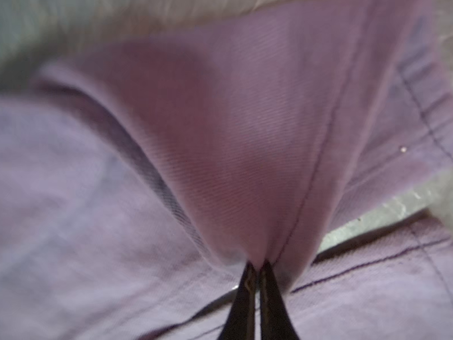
Prompt: If the end effector should aim straight at the cloth at pixel (310, 105), what in-plane move is needed?
Response: 2 centimeters right and 7 centimeters up

